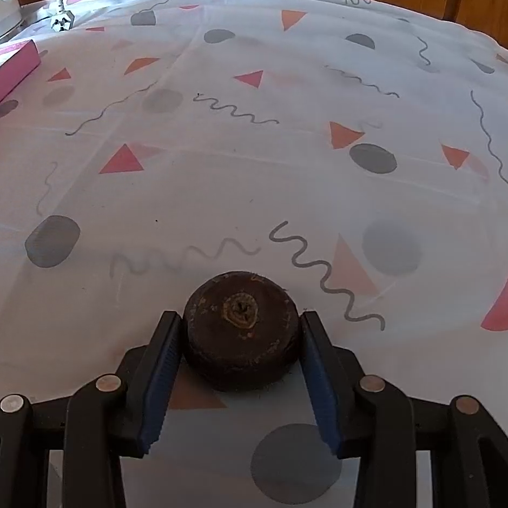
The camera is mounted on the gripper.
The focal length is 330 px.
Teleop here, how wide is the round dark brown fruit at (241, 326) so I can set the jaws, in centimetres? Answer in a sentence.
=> The estimated width of the round dark brown fruit at (241, 326) is 3.8 cm.
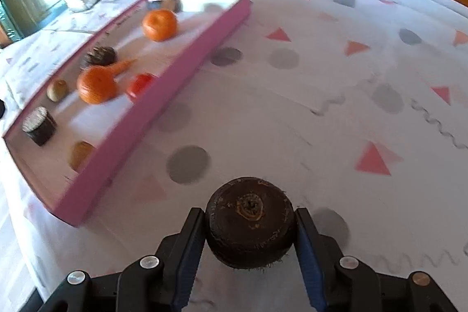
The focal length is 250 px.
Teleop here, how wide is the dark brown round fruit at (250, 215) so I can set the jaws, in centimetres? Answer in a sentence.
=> The estimated width of the dark brown round fruit at (250, 215) is 3.8 cm.
